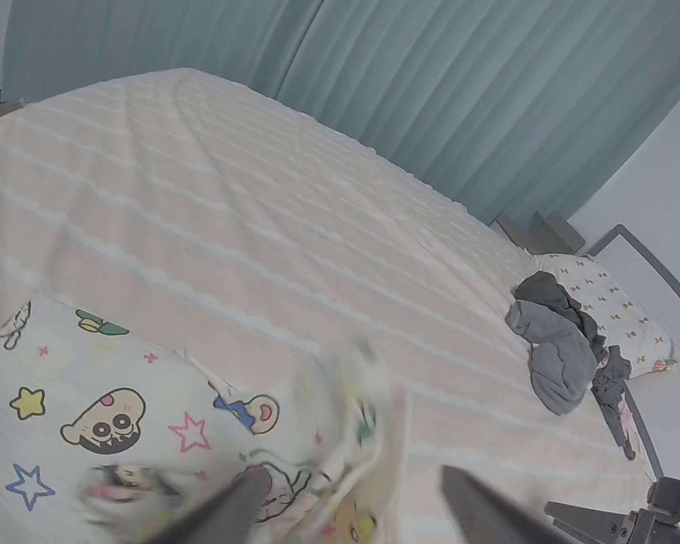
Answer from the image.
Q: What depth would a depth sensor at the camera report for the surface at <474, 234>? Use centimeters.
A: 97.2 cm.
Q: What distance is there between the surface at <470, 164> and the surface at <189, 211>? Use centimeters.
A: 137.1 cm.
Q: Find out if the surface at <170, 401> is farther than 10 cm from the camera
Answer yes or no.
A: Yes.
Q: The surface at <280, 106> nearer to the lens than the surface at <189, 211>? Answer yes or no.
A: No.
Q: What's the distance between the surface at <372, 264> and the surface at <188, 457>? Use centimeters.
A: 39.4 cm.
